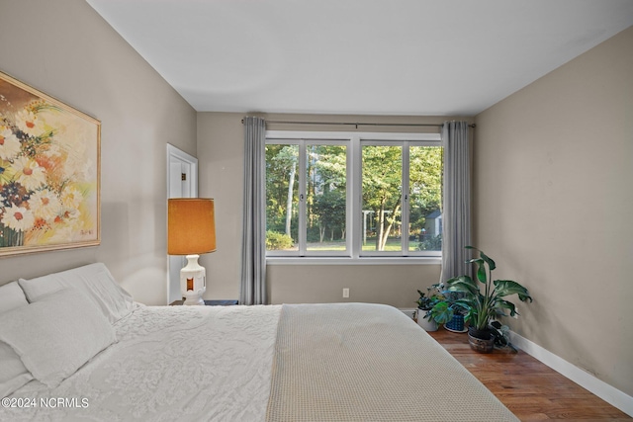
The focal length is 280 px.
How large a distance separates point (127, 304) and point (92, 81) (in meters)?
1.36

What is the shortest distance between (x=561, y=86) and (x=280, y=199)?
115 inches

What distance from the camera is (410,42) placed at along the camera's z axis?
203 centimetres

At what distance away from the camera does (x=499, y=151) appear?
3080 millimetres

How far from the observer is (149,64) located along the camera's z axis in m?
2.32

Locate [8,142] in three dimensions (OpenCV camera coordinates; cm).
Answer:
(-130, -29, 117)

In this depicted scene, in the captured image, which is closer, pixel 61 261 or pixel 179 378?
pixel 179 378

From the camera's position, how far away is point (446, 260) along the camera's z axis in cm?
338

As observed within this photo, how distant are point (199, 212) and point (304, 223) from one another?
1543mm

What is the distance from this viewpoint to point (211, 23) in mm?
1830

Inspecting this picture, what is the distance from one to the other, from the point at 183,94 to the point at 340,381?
3016 millimetres

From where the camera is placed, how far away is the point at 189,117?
10.3 ft

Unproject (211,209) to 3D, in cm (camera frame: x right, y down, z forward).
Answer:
(-86, -2, 228)

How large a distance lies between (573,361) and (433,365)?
6.54ft

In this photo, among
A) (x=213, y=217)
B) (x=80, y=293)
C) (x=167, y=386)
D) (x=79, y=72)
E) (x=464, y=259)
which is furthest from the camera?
(x=464, y=259)

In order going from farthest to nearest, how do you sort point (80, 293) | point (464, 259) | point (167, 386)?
point (464, 259) → point (80, 293) → point (167, 386)

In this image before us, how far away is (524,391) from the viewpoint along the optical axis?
84.4 inches

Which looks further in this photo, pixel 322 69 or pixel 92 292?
pixel 322 69

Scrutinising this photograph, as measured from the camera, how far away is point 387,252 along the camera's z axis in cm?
359

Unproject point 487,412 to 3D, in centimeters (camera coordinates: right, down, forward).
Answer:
(56, 67, 92)

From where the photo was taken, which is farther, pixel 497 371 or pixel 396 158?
pixel 396 158

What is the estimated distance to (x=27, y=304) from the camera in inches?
44.3

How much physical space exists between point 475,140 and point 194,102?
11.1 feet
